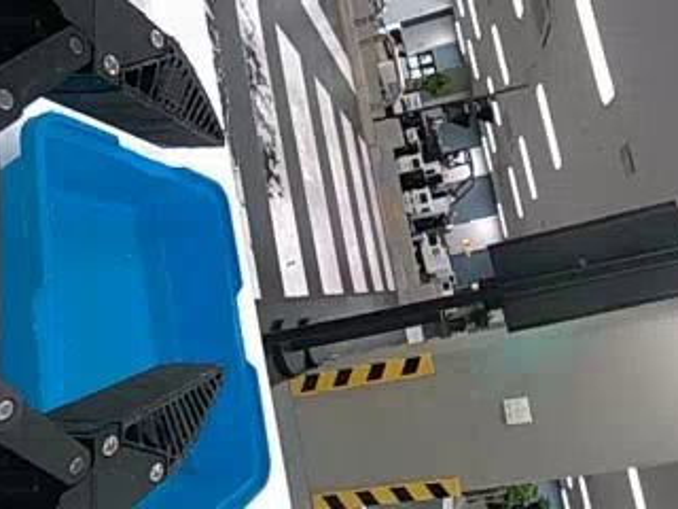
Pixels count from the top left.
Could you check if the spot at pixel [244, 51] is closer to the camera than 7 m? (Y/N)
Y
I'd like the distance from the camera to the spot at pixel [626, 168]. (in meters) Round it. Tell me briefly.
Roughly 4.0 m.
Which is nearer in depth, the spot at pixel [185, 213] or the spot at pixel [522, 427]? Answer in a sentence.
It's the spot at pixel [185, 213].
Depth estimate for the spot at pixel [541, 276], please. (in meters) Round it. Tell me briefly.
1.6 m.
